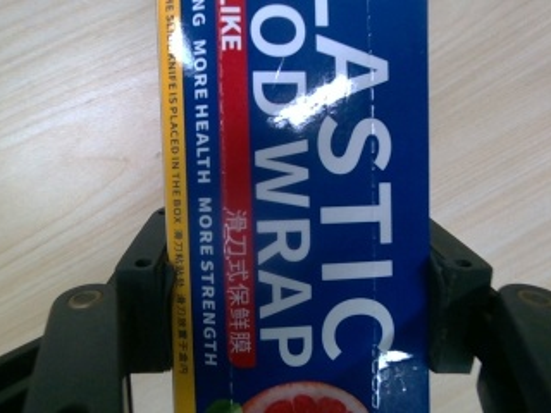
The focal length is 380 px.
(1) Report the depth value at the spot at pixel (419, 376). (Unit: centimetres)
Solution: 7.7 cm
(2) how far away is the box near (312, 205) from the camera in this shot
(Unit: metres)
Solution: 0.076 m
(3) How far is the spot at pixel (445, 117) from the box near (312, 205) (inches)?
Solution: 5.7 in
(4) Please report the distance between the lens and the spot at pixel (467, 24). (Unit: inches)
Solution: 7.3 in
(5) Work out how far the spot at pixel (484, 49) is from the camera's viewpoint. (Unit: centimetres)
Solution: 19.0 cm
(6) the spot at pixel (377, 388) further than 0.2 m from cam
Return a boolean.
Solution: False
